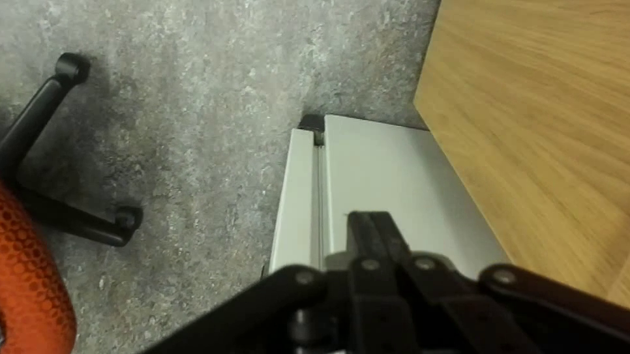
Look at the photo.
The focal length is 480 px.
What's the z-distance of the spot at column 352, row 300 from the camera? -> 107 mm.
What's the z-distance of the spot at column 464, row 123 from the camera? -> 557 mm.
What's the z-distance of the spot at column 13, row 297 from the camera? -> 545 mm.
What's the z-distance of the spot at column 599, row 146 from the camera? -> 312 mm.
What's the z-distance of the spot at column 591, row 181 from the camera? -> 313 mm.
What's the z-distance of the spot at column 163, row 298 from the camera? -> 1116 mm.
Quick one: depth of the spot at column 47, row 45? -> 914 mm.
